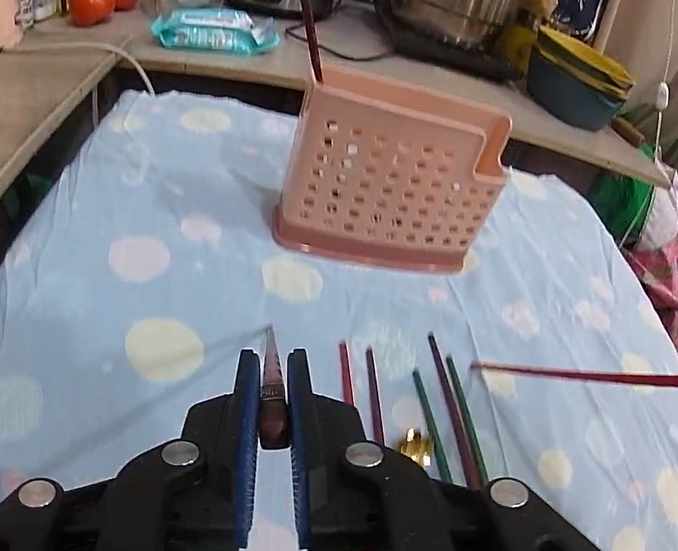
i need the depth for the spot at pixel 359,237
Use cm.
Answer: About 39.6cm from the camera.
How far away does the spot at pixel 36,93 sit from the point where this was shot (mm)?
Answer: The depth is 405mm.
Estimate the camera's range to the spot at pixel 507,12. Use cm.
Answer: Estimated at 79.0cm.
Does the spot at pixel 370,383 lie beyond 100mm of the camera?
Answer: yes
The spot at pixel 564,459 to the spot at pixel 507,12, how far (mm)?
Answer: Straight line: 827mm.
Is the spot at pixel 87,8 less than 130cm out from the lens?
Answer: yes
